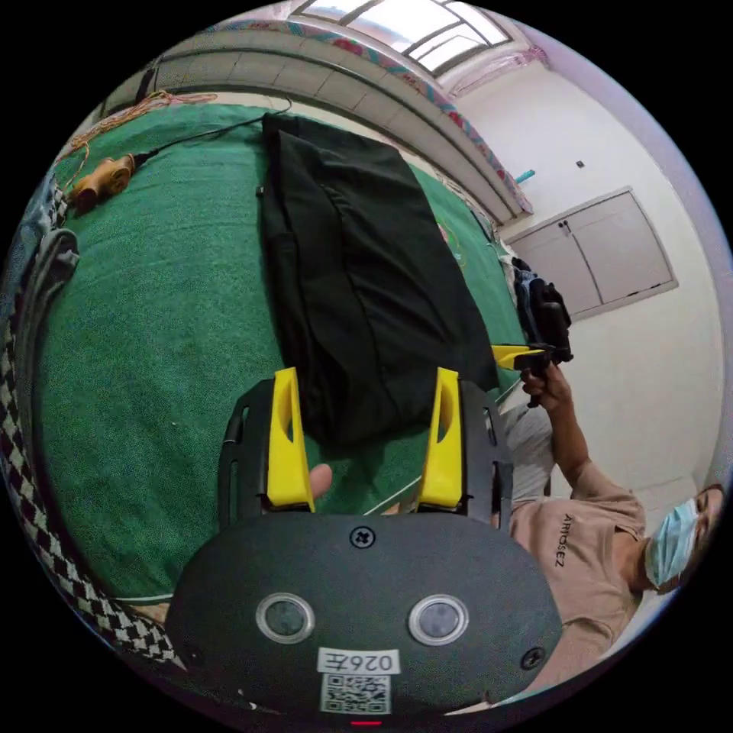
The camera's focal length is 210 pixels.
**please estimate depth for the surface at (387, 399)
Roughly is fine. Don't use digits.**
Eight inches

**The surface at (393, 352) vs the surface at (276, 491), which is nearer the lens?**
The surface at (276, 491)

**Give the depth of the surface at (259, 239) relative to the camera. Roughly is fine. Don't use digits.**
Seven inches

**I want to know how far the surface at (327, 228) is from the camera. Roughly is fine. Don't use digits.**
Eight inches

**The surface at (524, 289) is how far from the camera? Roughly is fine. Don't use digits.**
Twenty-six inches

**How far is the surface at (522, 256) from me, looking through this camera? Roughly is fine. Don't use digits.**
Seventy inches

